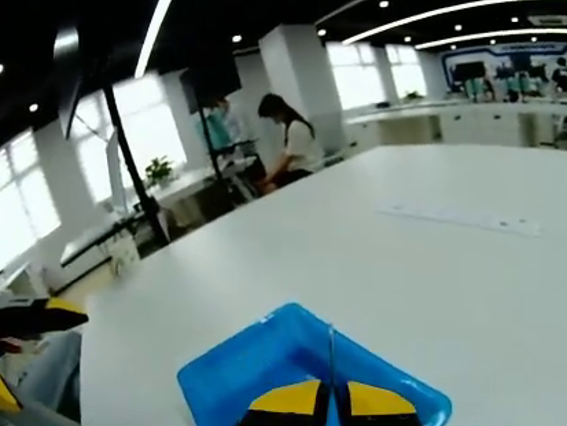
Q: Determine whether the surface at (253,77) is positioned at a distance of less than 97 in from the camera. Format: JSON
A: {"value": false}
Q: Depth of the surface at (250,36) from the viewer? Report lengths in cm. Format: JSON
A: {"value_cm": 397.8}
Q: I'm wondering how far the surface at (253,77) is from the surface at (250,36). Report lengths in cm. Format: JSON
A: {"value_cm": 75.7}
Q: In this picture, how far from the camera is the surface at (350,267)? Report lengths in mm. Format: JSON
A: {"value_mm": 366}
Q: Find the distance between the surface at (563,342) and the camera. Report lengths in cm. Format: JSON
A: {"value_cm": 13.4}
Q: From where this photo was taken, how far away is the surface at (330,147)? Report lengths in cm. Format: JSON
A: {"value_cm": 229.2}
